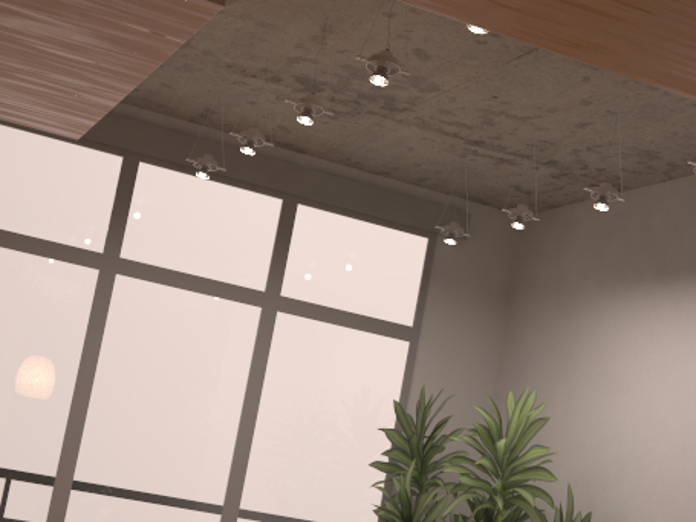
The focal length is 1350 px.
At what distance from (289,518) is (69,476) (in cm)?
138

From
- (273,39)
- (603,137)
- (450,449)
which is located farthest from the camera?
(450,449)

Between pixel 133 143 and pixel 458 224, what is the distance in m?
1.98

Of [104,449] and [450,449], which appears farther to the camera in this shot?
[450,449]

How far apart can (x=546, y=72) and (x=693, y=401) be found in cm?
192

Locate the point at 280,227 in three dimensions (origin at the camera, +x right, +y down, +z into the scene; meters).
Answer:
(-0.42, -0.21, 8.40)

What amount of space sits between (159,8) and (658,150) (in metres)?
3.82

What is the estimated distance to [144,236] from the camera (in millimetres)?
8089

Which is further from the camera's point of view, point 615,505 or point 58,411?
point 58,411

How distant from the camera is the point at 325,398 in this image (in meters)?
8.42

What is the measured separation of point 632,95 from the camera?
6.22m

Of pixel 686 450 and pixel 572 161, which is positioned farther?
pixel 572 161

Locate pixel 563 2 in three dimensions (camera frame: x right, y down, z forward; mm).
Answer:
(588, -702, 3693)

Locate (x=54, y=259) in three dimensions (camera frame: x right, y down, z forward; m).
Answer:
(-1.70, -0.01, 7.87)

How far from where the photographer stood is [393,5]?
18.6ft

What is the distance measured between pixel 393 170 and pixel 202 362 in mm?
1690

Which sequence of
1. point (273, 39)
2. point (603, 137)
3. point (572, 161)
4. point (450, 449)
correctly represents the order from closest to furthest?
1. point (273, 39)
2. point (603, 137)
3. point (572, 161)
4. point (450, 449)

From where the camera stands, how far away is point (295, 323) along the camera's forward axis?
8391 millimetres

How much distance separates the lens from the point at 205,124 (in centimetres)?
825

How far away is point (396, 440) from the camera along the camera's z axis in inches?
317

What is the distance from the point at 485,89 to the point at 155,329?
267cm

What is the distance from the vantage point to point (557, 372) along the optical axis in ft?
26.8

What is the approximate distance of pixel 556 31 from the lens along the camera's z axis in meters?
3.92
